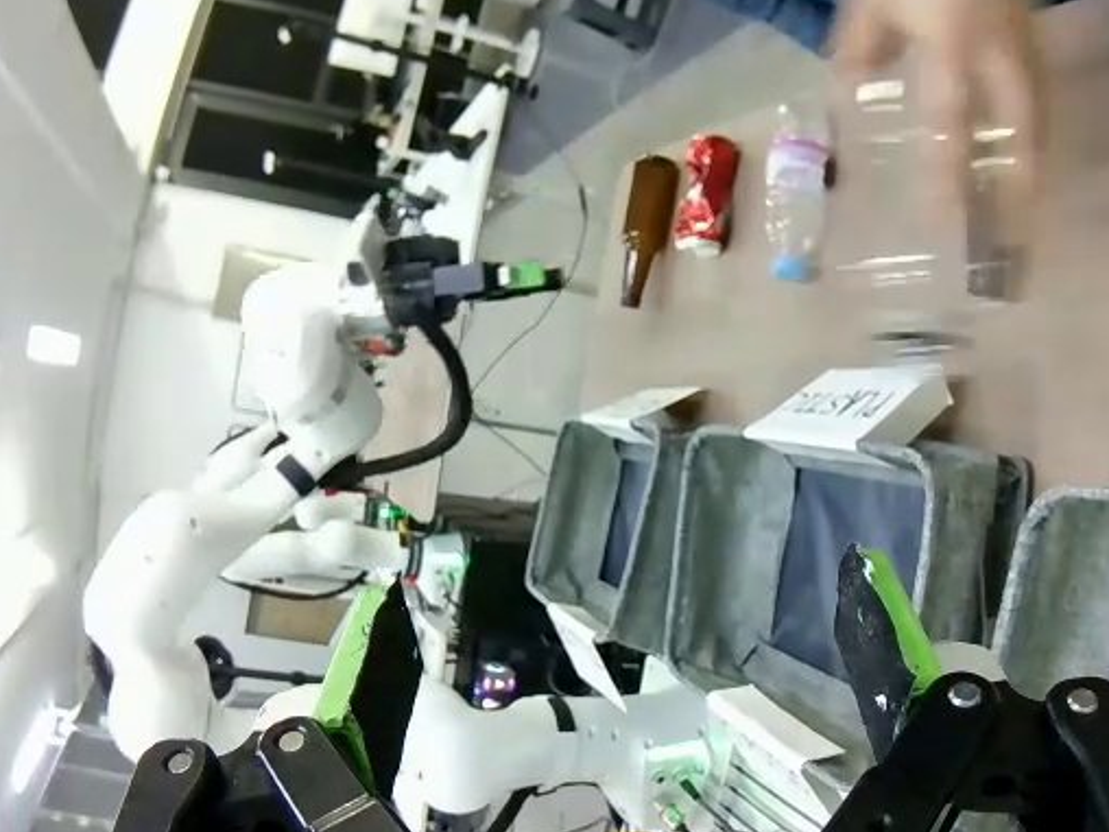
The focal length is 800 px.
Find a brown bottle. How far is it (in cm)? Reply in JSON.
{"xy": [647, 226], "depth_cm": 98.1}
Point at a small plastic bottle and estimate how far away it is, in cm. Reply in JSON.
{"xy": [797, 160], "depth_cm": 68.6}
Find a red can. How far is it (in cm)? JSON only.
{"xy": [701, 232], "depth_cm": 83.7}
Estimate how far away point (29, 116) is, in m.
2.580
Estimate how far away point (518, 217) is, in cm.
317.9
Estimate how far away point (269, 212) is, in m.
5.380
